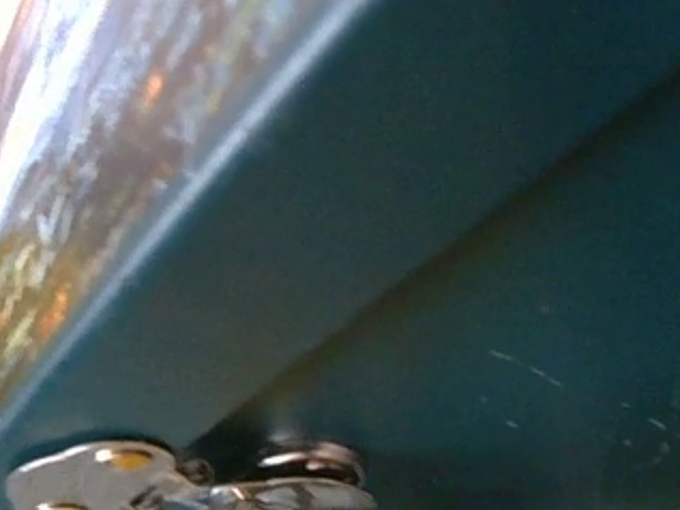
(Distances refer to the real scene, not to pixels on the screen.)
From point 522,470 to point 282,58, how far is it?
6.0cm

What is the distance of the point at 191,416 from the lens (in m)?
0.071

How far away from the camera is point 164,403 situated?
69 mm

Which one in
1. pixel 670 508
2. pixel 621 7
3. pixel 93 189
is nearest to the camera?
pixel 621 7

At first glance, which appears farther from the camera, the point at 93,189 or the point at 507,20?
the point at 93,189

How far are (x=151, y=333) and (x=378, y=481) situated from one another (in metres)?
0.041

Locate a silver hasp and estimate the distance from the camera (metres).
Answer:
(93,483), 0.078 metres

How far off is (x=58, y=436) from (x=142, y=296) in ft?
0.081

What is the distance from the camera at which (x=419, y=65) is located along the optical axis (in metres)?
0.043

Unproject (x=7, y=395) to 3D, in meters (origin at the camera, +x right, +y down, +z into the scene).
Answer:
(-0.029, 0.012, 0.073)

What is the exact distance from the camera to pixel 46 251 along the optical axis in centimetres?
7.7

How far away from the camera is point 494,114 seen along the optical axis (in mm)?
46

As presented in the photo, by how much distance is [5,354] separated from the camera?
7.9 centimetres

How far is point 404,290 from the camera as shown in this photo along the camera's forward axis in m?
0.065

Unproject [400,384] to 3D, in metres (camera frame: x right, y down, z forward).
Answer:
(0.005, 0.012, 0.076)

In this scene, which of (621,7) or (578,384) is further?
(578,384)

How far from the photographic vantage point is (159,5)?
0.219 ft
